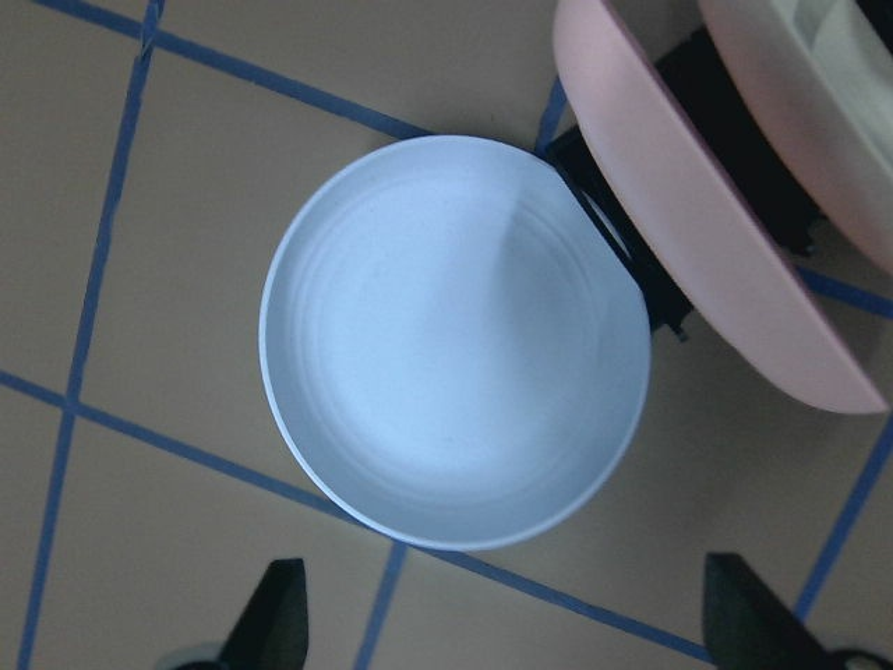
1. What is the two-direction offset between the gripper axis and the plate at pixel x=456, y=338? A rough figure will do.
left: 1 centimetre and up: 3 centimetres
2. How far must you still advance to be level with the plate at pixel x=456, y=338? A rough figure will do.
about 21 centimetres
